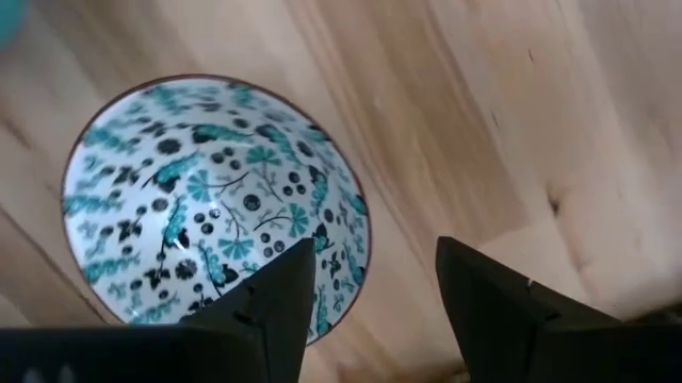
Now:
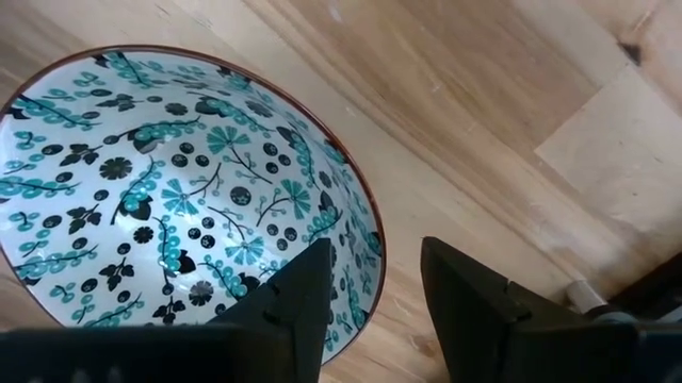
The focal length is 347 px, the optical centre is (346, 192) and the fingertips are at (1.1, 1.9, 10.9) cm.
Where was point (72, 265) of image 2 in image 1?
[103, 211]
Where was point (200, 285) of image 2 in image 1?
[187, 262]
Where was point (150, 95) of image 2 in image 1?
[233, 109]
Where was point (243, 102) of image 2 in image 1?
[296, 140]
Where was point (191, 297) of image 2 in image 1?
[177, 269]
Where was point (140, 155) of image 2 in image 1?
[191, 143]
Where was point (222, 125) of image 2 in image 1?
[266, 146]
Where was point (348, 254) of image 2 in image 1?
[327, 277]
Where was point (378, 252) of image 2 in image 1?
[358, 282]
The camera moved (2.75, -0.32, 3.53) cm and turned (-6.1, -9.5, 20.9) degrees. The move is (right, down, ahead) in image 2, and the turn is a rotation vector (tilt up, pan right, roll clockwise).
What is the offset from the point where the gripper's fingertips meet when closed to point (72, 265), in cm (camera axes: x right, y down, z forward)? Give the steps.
Match in image 1: (103, 211)
Lens distortion: small
With the camera's turn undone = (103, 211) rotated by (6.1, 9.5, -20.9) degrees = (195, 242)
Parallax in x = 195 - 72 = 123 px
Pixels from centre = 195 - 346 = -151 px
Depth = (focal length · move right - pixels from centre · move ahead) / parallax = (347 · 2.75 - (-151) · 3.53) / 123 = (954.25 - (-533.03)) / 123 = 1487.28 / 123 = 12.1 cm
Right of the camera ≈ -9.7 cm
Down from the camera ≈ 2.6 cm
From the fingertips = (right, down, depth) - fingertips = (-9.7, 2.6, 12.1) - (1.1, 1.9, 10.9) = (-10.8, 0.7, 1.2) cm
Would the fingertips close on that exact spot? no
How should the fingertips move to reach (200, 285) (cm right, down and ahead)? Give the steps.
Match in image 1: (187, 262)
Lens distortion: small
With the camera's turn undone = (187, 262) rotated by (6.1, 9.5, -20.9) degrees = (279, 260)
Parallax in x = 279 - 200 = 79 px
Pixels from centre = 279 - 346 = -67 px
Depth = (focal length · move right - pixels from centre · move ahead) / parallax = (347 · 2.75 - (-67) · 3.53) / 79 = (954.25 - (-236.51)) / 79 = 1190.76 / 79 = 15.1 cm
Right of the camera = (x - centre x) · depth / focal length = (200 - 346) · 15.1 / 347 = -6.4 cm
Down from the camera = (y - centre y) · depth / focal length = (285 - 192) · 15.1 / 347 = 4.0 cm
From the fingertips = (right, down, depth) - fingertips = (-6.4, 4.0, 15.1) - (1.1, 1.9, 10.9) = (-7.5, 2.1, 4.2) cm
Would the fingertips close on that exact spot? no
